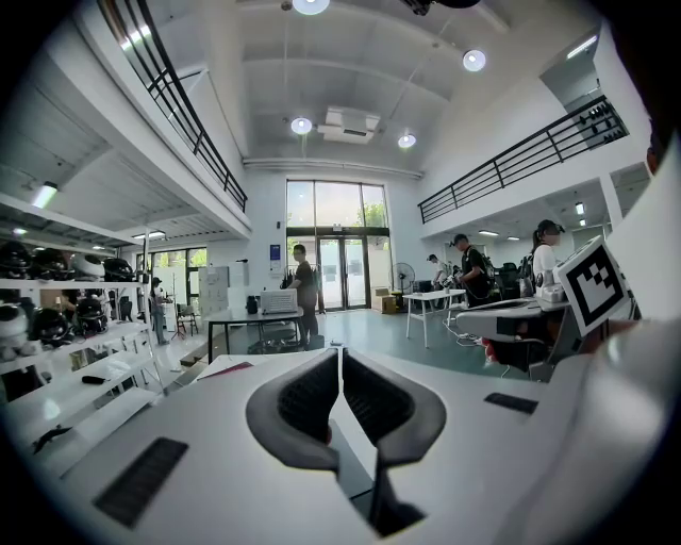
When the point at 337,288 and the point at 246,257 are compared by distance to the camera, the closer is the point at 246,257.
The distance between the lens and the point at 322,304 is 4.94 metres.
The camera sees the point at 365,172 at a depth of 5.26 metres.
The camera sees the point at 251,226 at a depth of 4.34 metres.
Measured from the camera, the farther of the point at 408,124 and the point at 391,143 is the point at 391,143.
